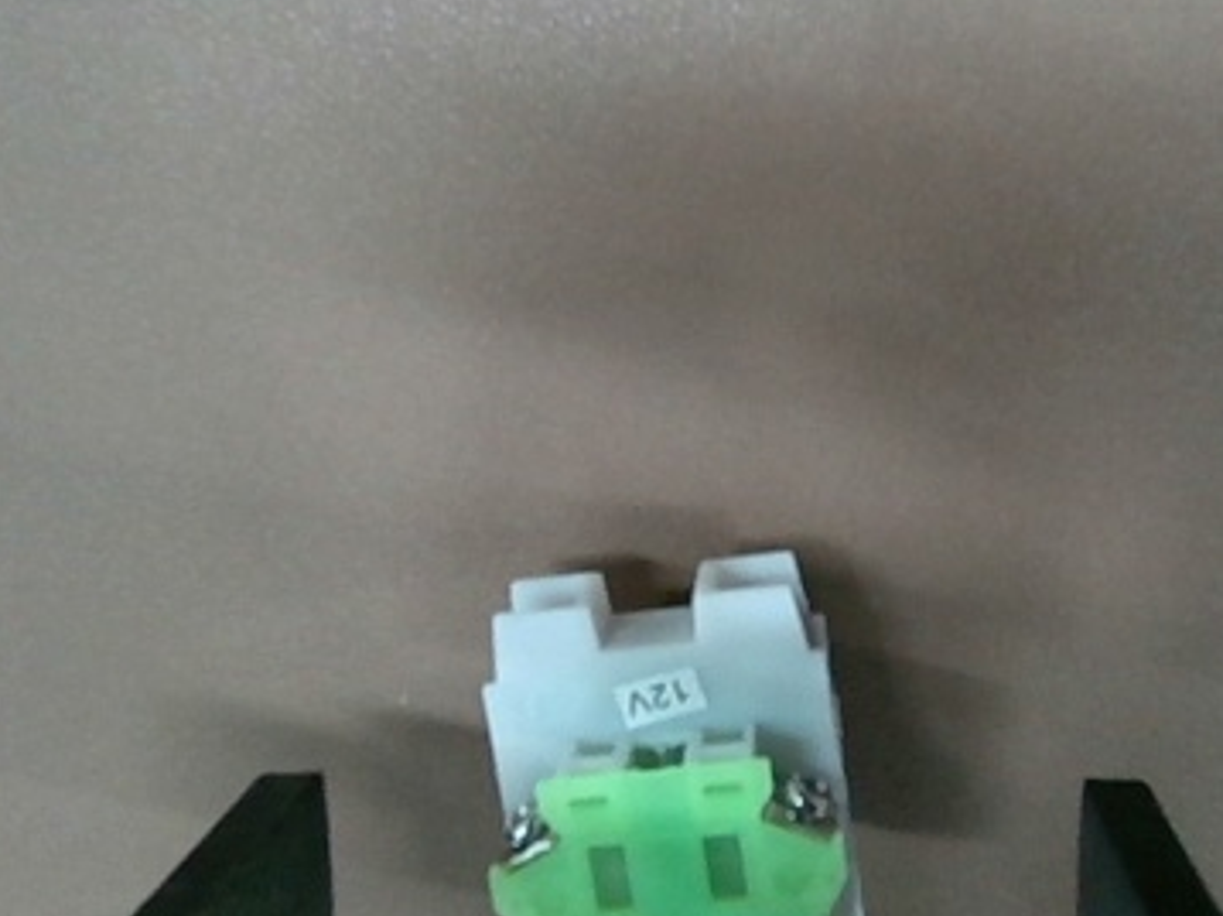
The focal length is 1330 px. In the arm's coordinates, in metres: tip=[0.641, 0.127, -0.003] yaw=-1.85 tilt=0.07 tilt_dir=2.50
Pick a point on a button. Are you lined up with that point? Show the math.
Button: at (688, 893)
Spot straight below the gripper: (703, 857)
Error right in the picture ~ 0.001 m
Error up in the picture ~ 0.011 m (measured in the arm's xy plane; from this camera angle, the point appears below the landing spot)
Picture right, in the arm's axes = (cos(yaw), sin(yaw)) = (cos(-1.85), sin(-1.85)) = (-0.276, -0.961)
Picture up, in the arm's axes = (-sin(yaw), cos(yaw)) = (0.961, -0.276)
Move = error right * picture right + error up * picture up = 0.001 * (-0.276, -0.961) + 0.011 * (0.961, -0.276) = (0.010, -0.004) m
Goal = tip + move = (0.641, 0.127) + (0.010, -0.004) = (0.651, 0.123) m
Length of the move = sqrt(0.010**2 + (-0.004)**2) = 0.011 m
Lined up (within 0.02 m)? 0.011 < 0.02, so yes
